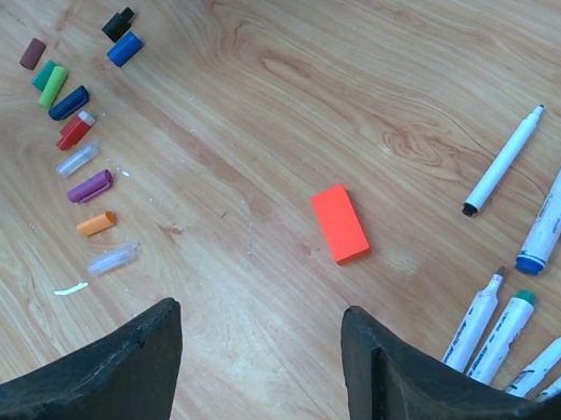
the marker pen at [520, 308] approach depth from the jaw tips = 64 mm.
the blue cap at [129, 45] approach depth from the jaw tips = 330 mm.
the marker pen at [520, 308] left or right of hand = Right.
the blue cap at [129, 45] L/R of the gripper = Left.
